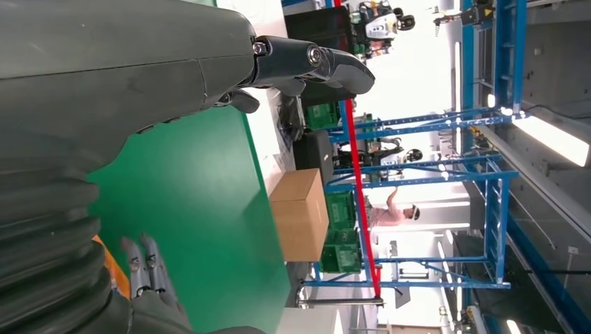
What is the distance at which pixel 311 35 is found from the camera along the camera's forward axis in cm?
171.6

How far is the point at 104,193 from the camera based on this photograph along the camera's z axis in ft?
1.343

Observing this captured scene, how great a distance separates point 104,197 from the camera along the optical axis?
407 millimetres
